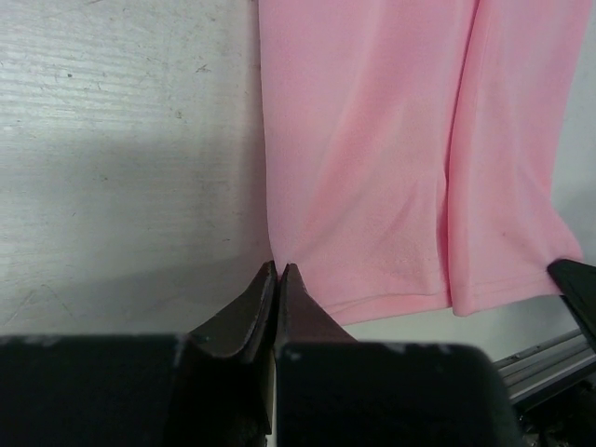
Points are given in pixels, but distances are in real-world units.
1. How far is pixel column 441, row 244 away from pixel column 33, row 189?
0.193m.
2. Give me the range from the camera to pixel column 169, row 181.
0.143m.
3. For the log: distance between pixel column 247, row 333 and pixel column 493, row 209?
0.196m.
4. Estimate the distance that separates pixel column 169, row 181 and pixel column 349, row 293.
0.097m.
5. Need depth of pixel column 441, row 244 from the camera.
0.208m.
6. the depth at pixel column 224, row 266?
0.162m.
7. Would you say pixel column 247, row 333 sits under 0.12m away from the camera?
Yes.
